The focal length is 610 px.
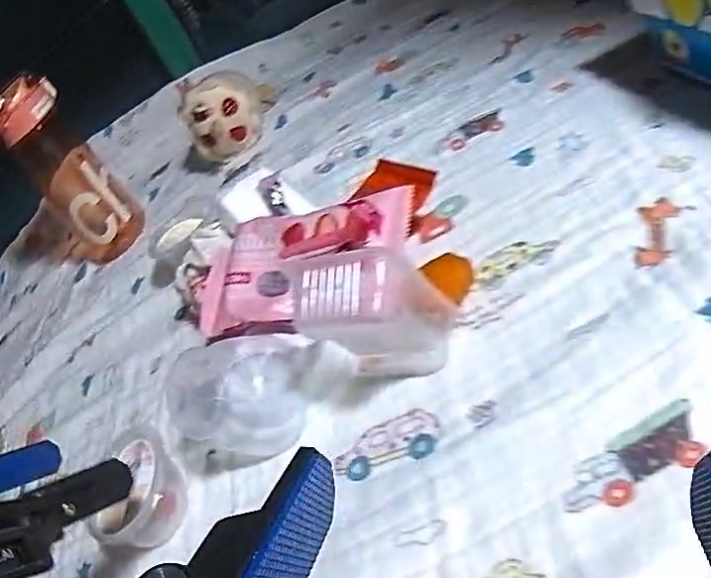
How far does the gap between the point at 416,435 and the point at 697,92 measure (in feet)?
0.903

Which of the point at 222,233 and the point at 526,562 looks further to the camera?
the point at 222,233

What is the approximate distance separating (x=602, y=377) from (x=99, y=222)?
1.714ft

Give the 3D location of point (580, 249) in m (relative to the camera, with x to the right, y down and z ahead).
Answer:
(0.113, -0.021, 0.294)

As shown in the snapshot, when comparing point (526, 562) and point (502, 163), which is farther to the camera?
point (502, 163)

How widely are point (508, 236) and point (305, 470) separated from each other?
0.795ft

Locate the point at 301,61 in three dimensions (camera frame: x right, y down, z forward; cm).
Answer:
(-7.8, -28.2, 73.4)

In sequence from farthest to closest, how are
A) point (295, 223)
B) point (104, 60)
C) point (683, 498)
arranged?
point (104, 60) > point (295, 223) > point (683, 498)

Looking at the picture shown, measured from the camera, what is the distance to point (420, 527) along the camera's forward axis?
234 millimetres

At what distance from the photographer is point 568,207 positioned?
32.0 centimetres

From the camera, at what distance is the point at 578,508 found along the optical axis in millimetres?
203

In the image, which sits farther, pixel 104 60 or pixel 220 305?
pixel 104 60

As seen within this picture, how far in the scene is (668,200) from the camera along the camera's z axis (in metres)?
0.283

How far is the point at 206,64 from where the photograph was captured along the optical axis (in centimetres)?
74.8

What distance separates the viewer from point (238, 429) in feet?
1.023

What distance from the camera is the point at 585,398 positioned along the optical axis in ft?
0.764

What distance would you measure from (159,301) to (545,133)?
0.330m

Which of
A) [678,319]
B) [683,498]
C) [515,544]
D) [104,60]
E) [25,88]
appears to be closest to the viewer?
[683,498]

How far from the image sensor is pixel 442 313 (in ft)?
0.921

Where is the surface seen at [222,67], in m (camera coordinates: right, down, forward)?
(-0.182, -0.279, 0.743)

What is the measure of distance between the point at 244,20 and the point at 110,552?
659mm

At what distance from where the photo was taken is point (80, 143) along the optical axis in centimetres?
56.8

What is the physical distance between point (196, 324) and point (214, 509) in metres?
0.163
